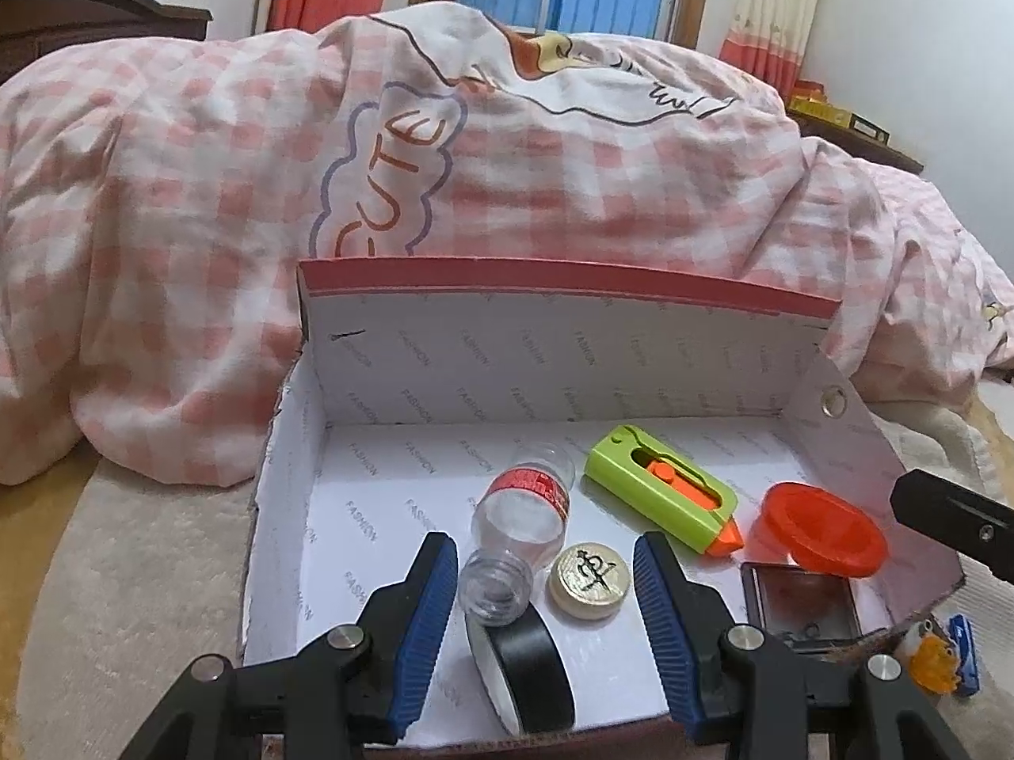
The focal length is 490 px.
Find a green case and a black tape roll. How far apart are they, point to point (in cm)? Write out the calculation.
Green case: pixel (613, 467), depth: about 21.6 cm
Black tape roll: pixel (516, 656), depth: about 11.9 cm
Gap in the image plane: about 5.7 cm
Depth gap = 21.6 - 11.9 = 9.7 cm
Total distance = sqrt(gap in the image plane^2 + depth gap^2) = sqrt(5.7^2 + 9.7^2) = 11.3 cm
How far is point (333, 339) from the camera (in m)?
0.197
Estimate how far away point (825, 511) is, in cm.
21.4
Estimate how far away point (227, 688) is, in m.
0.059
